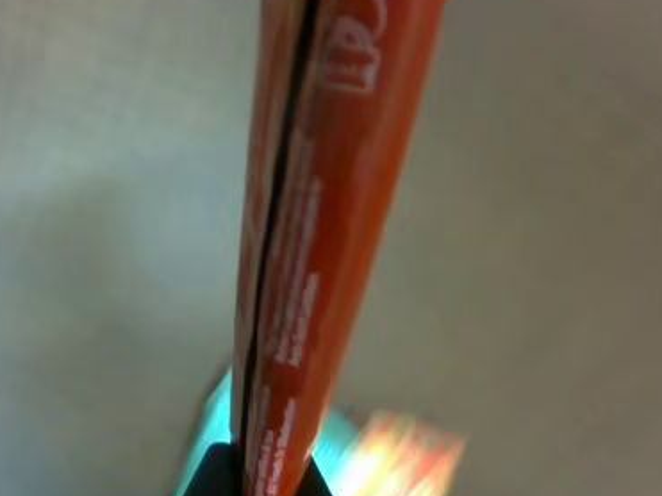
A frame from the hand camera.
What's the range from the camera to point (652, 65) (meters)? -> 0.389 meters
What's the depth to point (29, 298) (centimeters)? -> 23.9 centimeters
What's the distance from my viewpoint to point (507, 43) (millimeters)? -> 344 millimeters
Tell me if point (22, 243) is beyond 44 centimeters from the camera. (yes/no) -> No
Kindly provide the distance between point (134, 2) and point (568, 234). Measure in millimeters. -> 272 millimeters
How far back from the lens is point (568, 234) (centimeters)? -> 36.0 centimeters
